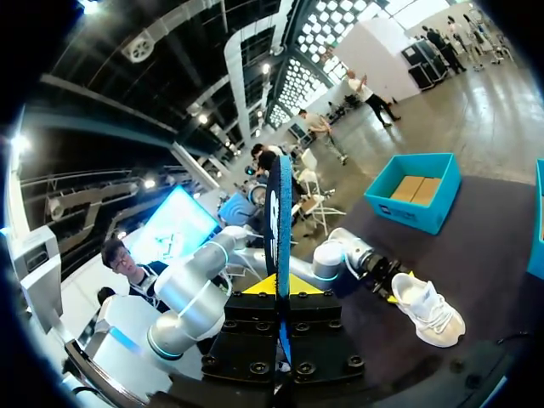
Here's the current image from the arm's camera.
Figure out whether the point at 308,240 or the point at 342,229 is nearer the camera.
The nearer one is the point at 342,229.
Figure out whether the point at 295,135 or the point at 253,197 is nearer the camera.
The nearer one is the point at 253,197.
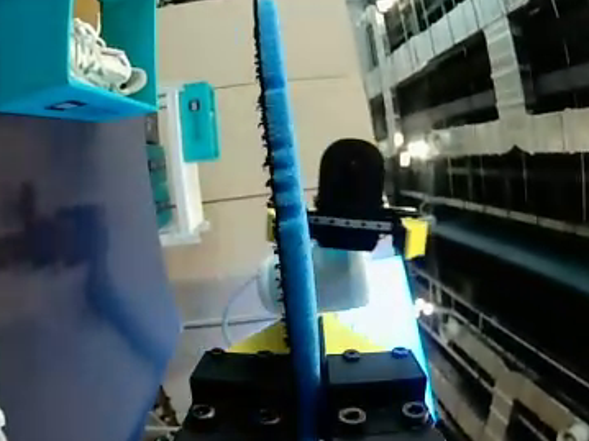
Figure out whether the point at 309,28 or the point at 466,436 is nearer the camera.
The nearer one is the point at 309,28.
Figure out whether the point at 164,164 or the point at 481,187 is nearer the camera.
The nearer one is the point at 164,164.
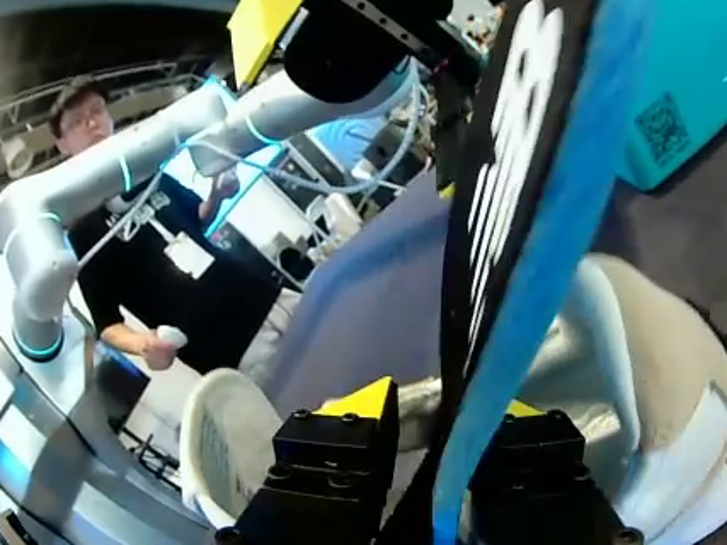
Figure out whether the point at 343,137 or the point at 176,431 is nearer the camera.
The nearer one is the point at 176,431.
Figure out whether the point at 361,261 or the point at 433,387 is nearer the camera.
The nearer one is the point at 433,387.
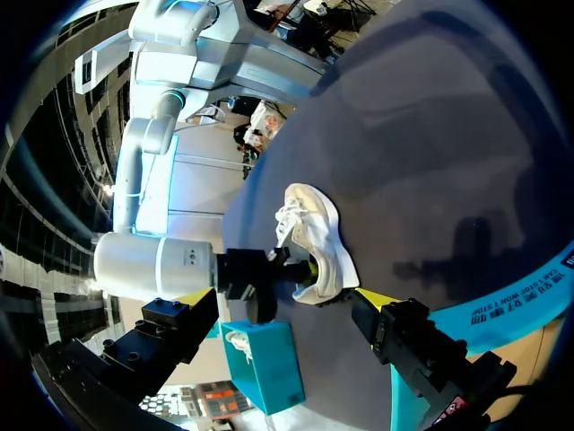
Figure out whether the point at 282,296 or the sneaker at 317,235 is nearer the camera.
The nearer one is the sneaker at 317,235.
Figure out whether the point at 190,162 or the point at 392,244 is nearer the camera.
The nearer one is the point at 392,244.
